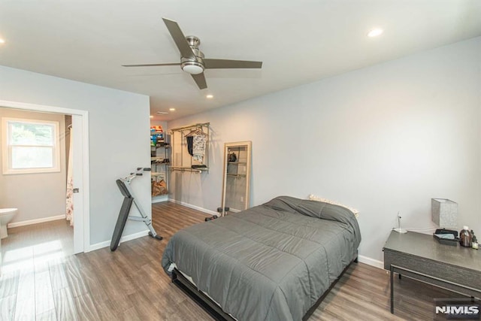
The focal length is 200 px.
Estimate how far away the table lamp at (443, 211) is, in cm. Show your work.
Edge pixels: (444, 198), (444, 228)
Real size ≈ 30.9 cm
Apparent size = 228 - 198 = 30 px
Distance = focal length × real size / apparent size = 200 × 30.9 / 30 = 206.0 cm
